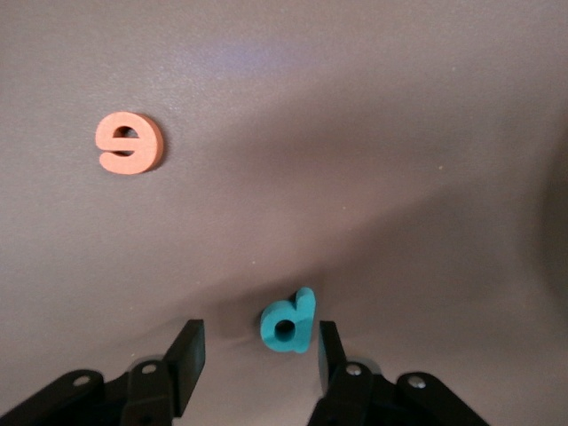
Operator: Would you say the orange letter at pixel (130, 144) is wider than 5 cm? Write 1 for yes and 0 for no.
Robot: 0
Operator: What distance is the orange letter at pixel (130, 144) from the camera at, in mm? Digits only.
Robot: 144
